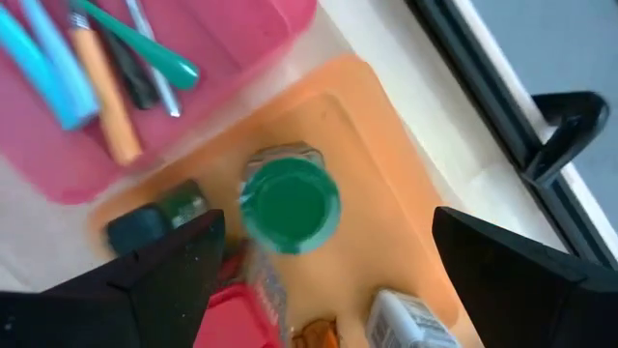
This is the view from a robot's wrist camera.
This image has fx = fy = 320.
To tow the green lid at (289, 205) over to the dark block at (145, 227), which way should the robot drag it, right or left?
left
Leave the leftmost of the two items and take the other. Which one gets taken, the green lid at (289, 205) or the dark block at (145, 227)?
the green lid
